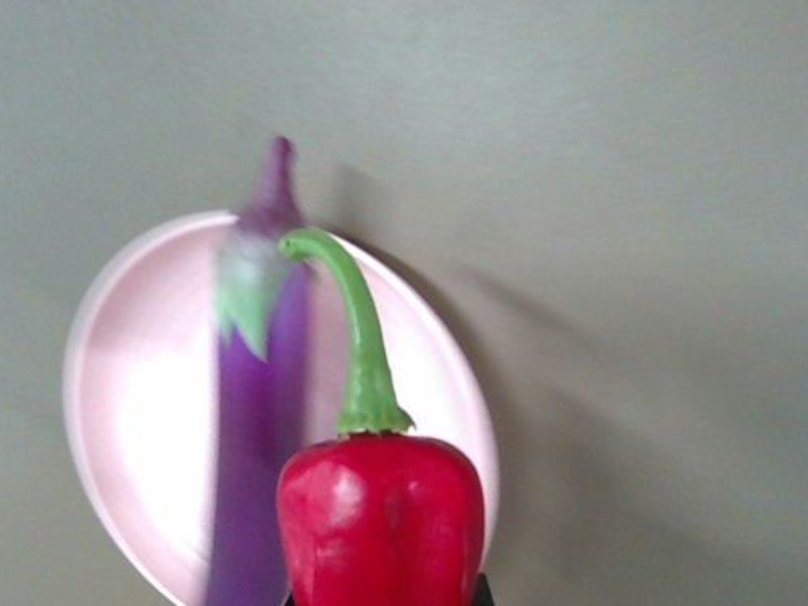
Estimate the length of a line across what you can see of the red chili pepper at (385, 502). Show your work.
True size ≈ 4.1 cm
Edge pixels: (278, 502), (483, 502)
Apparent size = 483 - 278 = 205 px
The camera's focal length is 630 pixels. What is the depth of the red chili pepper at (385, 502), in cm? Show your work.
Depth = focal length × true size / apparent size = 630 × 4.1 / 205 = 12.6 cm
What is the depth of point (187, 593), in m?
0.293
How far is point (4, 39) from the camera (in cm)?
27.2
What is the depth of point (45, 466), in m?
0.335
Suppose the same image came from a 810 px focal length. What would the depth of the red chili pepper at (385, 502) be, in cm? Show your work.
Depth = focal length × true size / apparent size = 810 × 4.1 / 205 = 16.2 cm
